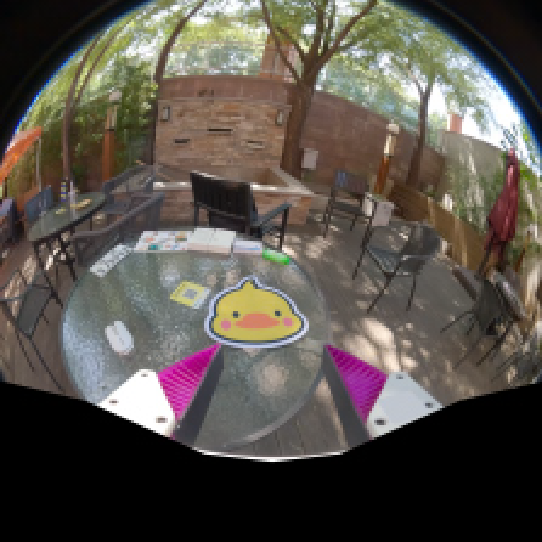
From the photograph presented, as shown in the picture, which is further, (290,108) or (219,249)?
(290,108)

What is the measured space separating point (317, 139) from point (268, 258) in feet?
14.34

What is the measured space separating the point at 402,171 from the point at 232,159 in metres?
4.46

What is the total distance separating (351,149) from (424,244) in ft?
12.37

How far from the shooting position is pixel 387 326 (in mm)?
1535

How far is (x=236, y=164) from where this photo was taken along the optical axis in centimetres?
382.9

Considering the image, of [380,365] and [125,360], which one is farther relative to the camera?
[380,365]

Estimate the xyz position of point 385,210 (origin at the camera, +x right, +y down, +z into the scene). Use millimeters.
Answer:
(2043, -1085, 3303)

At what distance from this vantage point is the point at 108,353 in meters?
0.33

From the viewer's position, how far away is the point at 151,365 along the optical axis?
0.35 m

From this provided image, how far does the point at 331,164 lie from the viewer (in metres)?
4.33

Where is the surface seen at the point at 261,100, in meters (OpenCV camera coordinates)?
(-0.195, -3.268, 3.094)

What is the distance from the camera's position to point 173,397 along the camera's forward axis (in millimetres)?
84

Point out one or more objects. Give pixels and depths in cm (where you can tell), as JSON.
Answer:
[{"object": "round glass table", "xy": [156, 334]}, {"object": "white mouse", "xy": [120, 336], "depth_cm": 35.7}, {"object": "small yellow square", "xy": [190, 295], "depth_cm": 53.4}]

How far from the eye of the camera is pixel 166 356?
1.241 ft

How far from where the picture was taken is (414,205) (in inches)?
162.28

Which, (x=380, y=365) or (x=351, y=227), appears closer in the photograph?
(x=380, y=365)

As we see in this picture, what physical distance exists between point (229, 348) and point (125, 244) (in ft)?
1.91
